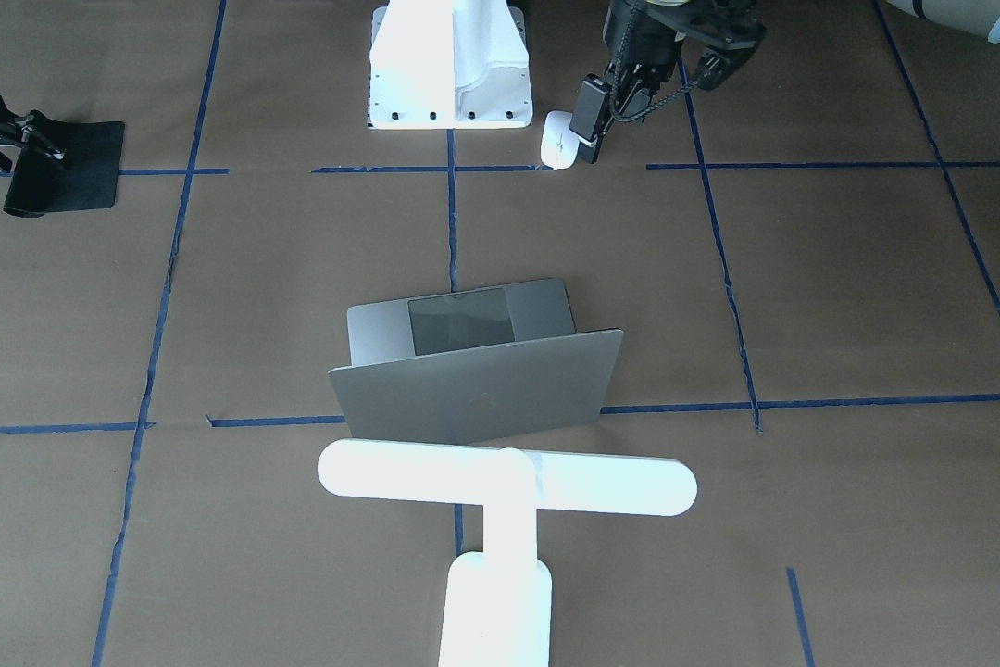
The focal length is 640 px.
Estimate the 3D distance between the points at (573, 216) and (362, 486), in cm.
62.5
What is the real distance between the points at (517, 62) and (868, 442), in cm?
78.5
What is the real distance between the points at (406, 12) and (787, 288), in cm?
69.7
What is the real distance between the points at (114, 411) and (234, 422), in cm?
15.3
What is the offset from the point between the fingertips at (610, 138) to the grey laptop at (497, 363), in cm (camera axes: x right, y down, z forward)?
-12.3, 24.4, -3.1
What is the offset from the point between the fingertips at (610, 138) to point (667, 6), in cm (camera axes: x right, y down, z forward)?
2.0, -6.1, -15.9
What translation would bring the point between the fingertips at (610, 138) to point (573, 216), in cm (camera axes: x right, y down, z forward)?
-0.8, 3.2, 27.6
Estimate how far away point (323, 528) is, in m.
0.774
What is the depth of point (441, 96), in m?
1.027
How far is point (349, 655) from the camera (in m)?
0.721
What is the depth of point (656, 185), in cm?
100.7
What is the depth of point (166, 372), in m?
0.843
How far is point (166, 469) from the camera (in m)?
0.790
